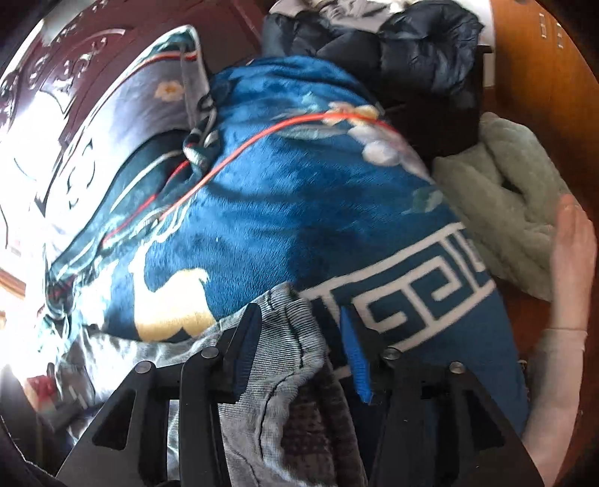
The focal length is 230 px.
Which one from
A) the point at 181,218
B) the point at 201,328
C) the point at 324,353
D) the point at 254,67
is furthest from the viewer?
the point at 254,67

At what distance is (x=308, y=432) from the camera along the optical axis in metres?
0.092

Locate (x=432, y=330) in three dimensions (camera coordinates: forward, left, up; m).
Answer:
(0.119, -0.084, -0.050)

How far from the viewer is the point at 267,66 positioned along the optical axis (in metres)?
0.280

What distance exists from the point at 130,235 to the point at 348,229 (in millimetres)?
329

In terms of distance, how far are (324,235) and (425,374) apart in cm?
11.6

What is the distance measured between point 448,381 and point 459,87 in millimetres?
526

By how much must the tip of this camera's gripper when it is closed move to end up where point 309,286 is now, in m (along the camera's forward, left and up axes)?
(0.020, -0.007, 0.013)

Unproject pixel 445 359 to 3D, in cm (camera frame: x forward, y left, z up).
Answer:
(10.9, -9.1, -6.8)

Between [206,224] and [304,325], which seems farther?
[206,224]

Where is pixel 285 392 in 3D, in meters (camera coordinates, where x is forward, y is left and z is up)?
(0.093, 0.005, -0.066)

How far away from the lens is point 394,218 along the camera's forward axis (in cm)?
15.7

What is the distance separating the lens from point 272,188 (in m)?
0.193

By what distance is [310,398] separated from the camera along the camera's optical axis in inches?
4.04

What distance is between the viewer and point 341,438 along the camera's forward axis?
91 mm

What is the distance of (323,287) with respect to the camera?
0.478ft

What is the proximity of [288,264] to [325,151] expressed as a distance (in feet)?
0.355

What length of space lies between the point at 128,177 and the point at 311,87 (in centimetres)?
29.2

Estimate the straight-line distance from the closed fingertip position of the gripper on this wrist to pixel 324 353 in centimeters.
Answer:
2.9

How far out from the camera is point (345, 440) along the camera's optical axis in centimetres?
9.0

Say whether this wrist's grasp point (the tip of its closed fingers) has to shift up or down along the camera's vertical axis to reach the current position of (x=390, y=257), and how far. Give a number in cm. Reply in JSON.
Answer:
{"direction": "up", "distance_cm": 3.1}

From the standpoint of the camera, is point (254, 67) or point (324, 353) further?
point (254, 67)

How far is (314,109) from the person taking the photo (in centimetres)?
23.3

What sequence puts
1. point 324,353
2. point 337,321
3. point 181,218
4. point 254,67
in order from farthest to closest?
point 254,67, point 181,218, point 337,321, point 324,353

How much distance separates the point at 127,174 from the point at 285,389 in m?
0.351

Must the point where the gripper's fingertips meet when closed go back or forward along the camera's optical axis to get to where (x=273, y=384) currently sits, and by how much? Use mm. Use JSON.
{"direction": "back", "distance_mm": 31}

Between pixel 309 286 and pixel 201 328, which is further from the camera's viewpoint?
pixel 201 328
